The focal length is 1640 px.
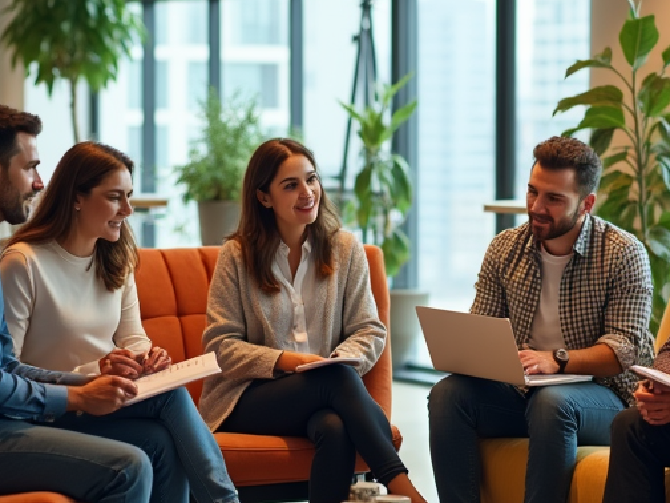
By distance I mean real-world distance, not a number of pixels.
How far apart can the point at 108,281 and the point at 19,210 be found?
0.44 meters

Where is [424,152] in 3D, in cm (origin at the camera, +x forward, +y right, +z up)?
(945, 52, 57)

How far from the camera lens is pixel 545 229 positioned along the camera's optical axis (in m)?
4.38

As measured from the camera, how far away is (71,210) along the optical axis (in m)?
4.16

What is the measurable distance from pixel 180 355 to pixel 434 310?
0.83m

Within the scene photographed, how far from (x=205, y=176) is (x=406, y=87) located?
1.30m

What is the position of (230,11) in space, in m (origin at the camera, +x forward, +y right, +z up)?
(10.91, -0.69, 1.59)

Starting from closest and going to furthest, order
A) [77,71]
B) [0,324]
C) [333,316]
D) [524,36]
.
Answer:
[0,324]
[333,316]
[524,36]
[77,71]

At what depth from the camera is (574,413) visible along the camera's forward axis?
4.19 m

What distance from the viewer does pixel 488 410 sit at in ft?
14.4

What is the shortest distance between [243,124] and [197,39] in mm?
1666

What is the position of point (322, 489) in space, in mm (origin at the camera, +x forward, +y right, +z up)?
(4208, -32, -607)

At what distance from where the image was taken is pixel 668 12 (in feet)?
22.0

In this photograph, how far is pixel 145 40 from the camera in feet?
36.9

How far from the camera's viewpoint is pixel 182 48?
37.6 ft

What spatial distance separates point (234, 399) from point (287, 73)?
630cm

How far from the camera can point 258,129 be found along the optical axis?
10.2 metres

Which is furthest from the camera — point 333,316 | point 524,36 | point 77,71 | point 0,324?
point 77,71

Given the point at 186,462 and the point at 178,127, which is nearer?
the point at 186,462

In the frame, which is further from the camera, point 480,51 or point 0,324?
point 480,51

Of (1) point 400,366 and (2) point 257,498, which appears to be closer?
(2) point 257,498

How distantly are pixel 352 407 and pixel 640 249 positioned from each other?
2.93 feet

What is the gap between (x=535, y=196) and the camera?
441 cm
